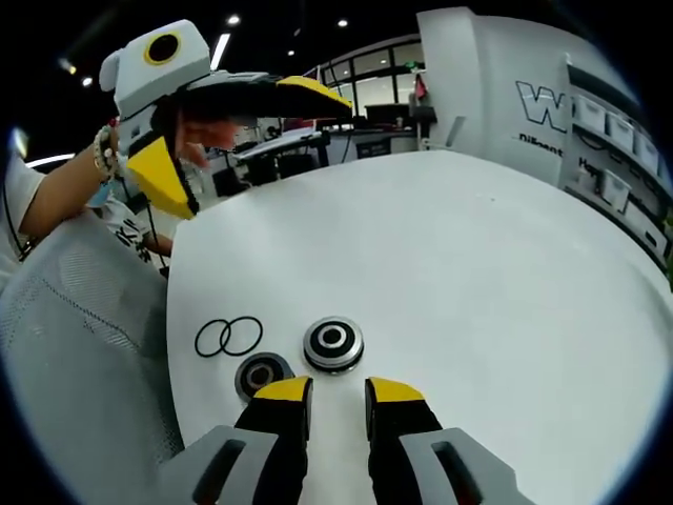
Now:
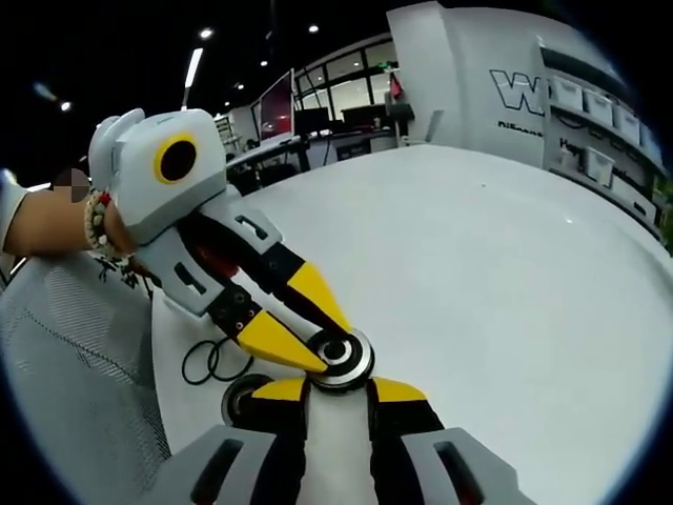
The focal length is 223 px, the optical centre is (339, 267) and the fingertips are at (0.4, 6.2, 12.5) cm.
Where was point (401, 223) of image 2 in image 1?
[408, 228]
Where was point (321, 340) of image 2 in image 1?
[320, 326]
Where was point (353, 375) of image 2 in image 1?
[346, 357]
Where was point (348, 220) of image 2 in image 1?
[359, 219]
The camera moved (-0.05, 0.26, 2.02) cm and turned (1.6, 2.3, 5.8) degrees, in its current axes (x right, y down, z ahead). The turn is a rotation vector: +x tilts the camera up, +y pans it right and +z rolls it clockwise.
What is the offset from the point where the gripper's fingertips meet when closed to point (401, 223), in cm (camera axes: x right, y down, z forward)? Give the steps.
Match in image 1: (408, 228)
Lens distortion: small
With the camera's turn undone = (408, 228) rotated by (-1.6, -2.3, -5.8) degrees = (394, 229)
Parallax in x = 394 - 401 = -7 px, too small to triangulate
Depth by eye: about 27.8 cm
Right of the camera: about 8.1 cm
Down from the camera: about -5.8 cm
Offset = (right, down, depth) - fingertips = (8.1, -5.8, 27.8) - (0.4, 6.2, 12.5) = (7.7, -12.0, 15.3) cm
Between the fingers? no
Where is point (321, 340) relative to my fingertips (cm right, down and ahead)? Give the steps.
Match in image 1: (320, 326)
Lens distortion: small
With the camera's turn undone = (320, 326) rotated by (-1.6, -2.3, -5.8) degrees = (317, 335)
Parallax in y = 335 - 340 = -5 px, too small to triangulate
Depth by eye: about 13.1 cm
Right of the camera = (x - centre x) * depth / focal length = (321 - 339) * 13.1 / 223 = -1.1 cm
Down from the camera = (y - centre y) * depth / focal length = (340 - 267) * 13.1 / 223 = 4.3 cm
Offset = (right, down, depth) - fingertips = (-1.1, 4.3, 13.1) - (0.4, 6.2, 12.5) = (-1.5, -1.9, 0.6) cm
Between the fingers? maybe
